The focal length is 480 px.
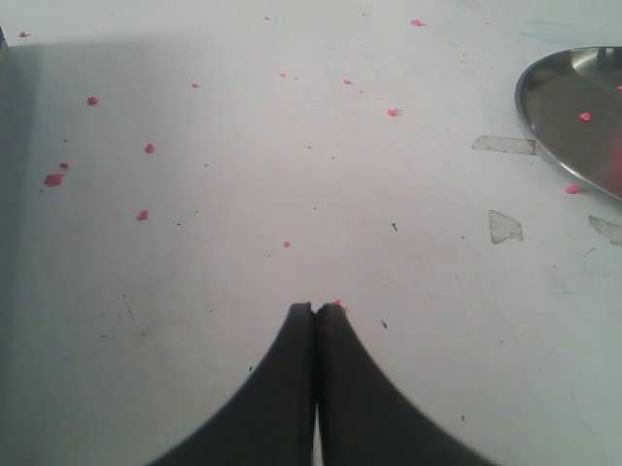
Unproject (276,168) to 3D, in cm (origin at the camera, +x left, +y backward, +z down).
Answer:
(2.5, -35.4, -3.2)

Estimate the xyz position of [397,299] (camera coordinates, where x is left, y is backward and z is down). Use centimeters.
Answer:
(-5.0, -27.3, 5.0)

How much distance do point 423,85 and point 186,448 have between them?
423 mm

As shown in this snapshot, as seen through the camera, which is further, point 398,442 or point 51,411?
point 51,411

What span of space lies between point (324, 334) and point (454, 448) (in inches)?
1.53

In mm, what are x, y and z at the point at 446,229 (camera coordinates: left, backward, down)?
(-89, -313, 12)

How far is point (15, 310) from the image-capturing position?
262 mm

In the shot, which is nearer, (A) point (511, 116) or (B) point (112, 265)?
(B) point (112, 265)

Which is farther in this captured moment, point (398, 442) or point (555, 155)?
point (555, 155)

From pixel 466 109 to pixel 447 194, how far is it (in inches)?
4.57

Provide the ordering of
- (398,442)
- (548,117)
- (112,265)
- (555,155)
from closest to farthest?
(398,442) < (112,265) < (555,155) < (548,117)

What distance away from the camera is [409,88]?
1.436ft

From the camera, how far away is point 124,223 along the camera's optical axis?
0.31m

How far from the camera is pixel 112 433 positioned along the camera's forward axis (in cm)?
21.9

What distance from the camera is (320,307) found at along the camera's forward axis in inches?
10.57

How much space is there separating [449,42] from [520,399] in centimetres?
38.2

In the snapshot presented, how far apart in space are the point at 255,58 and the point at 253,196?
0.20m

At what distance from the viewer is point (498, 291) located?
0.28m

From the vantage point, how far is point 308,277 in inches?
11.15

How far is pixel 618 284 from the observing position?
28.4 centimetres

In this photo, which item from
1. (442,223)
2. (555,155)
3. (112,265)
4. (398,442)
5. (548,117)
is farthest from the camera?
(548,117)

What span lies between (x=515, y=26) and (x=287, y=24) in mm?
252

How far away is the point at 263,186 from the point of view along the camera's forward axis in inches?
13.34
